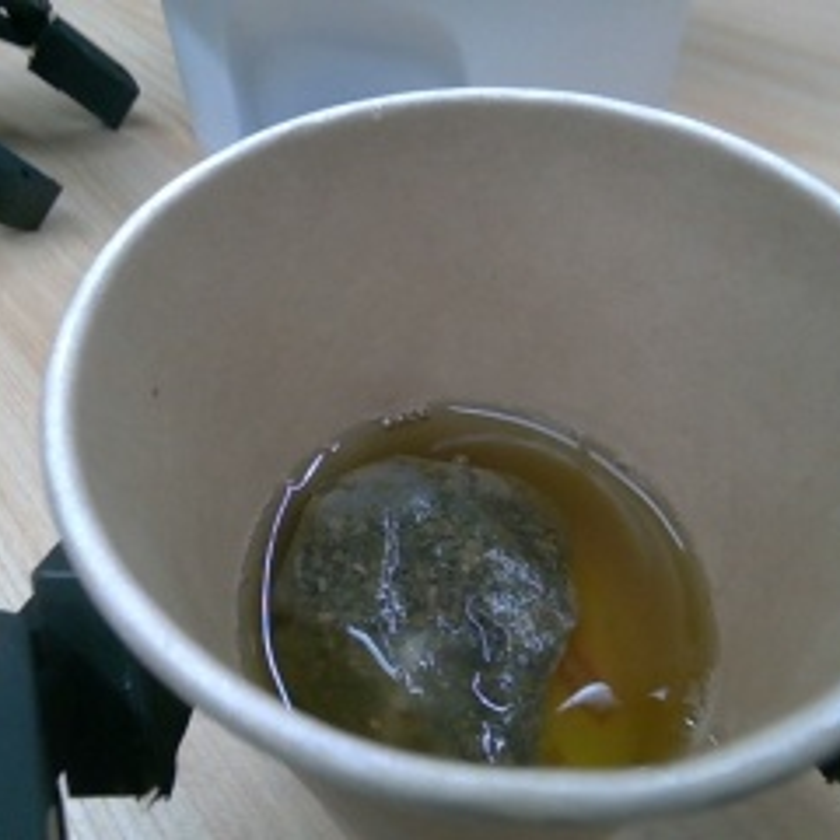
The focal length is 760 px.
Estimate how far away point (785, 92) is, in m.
0.33
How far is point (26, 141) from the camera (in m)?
0.31
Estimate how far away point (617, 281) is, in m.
0.11
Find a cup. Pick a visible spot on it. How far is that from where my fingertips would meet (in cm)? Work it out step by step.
Where the fingertips would meet: at (461, 463), depth ≈ 11.2 cm
Cup: at (281, 61), depth ≈ 22.0 cm
Forward = object depth − fingertip depth = 22.0 − 11.2 = 10.8 cm
Right of the fingertips ≈ -4.3 cm
Down from the fingertips ≈ -11.0 cm
Distance = √(forward² + right² + down²) = √(10.8² + (-4.3)² + (-11.0)²) = 16.0 cm
